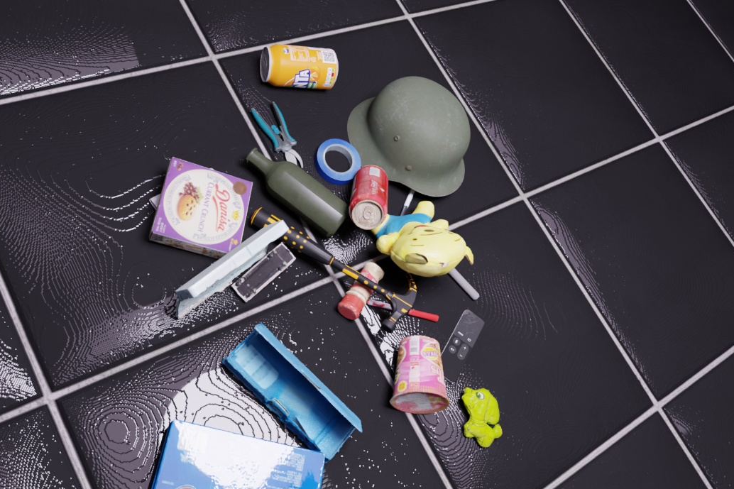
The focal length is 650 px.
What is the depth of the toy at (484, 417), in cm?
113.7
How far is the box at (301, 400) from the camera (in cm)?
101.2
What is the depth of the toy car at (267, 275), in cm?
110.1
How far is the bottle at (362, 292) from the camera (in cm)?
115.2
